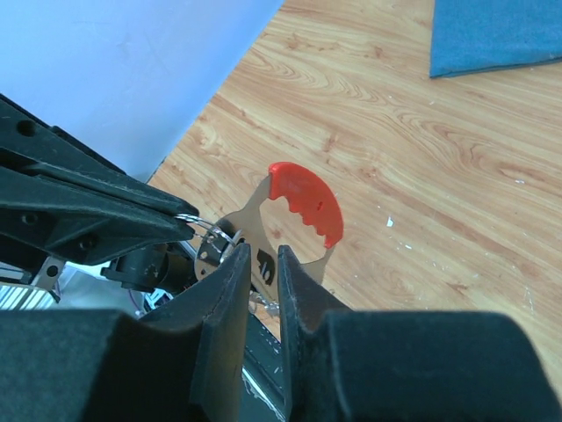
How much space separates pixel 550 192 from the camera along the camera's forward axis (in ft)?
1.289

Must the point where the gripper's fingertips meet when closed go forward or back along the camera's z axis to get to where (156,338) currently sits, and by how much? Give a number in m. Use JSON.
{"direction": "back", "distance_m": 0.107}

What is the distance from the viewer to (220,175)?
648 millimetres

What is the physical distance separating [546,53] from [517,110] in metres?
0.076

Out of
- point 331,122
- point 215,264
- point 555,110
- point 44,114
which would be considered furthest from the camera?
point 44,114

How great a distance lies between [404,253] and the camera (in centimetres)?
44.5

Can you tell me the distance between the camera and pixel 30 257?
179 mm

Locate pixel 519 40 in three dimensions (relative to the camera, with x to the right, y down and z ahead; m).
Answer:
(0.323, -0.226, 0.453)

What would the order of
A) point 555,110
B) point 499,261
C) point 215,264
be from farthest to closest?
point 555,110, point 499,261, point 215,264

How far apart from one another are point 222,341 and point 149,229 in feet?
0.307

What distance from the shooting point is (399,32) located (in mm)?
572

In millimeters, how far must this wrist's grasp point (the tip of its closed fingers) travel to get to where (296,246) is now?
376

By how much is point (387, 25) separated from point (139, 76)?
0.483 m

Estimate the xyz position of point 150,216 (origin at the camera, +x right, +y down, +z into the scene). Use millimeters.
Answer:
(-55, 3, 146)

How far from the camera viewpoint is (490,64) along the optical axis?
462 millimetres

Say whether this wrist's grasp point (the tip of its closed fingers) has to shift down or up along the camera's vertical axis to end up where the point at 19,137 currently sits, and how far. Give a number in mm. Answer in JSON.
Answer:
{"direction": "up", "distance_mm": 50}

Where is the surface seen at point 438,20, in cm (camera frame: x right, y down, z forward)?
(24.8, -29.0, 52.3)

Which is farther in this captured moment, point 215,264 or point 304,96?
point 304,96

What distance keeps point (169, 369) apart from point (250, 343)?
19.13 inches

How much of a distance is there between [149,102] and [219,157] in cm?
21.2

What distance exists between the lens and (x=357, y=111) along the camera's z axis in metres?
0.555

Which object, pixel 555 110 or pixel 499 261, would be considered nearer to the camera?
pixel 499 261

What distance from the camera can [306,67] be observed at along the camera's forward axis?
2.109ft

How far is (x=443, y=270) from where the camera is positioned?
16.42 inches

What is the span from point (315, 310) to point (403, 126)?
487 millimetres

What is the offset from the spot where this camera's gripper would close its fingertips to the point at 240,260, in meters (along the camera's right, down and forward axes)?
(-0.007, -0.001, -0.027)

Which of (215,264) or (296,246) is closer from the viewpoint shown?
(215,264)
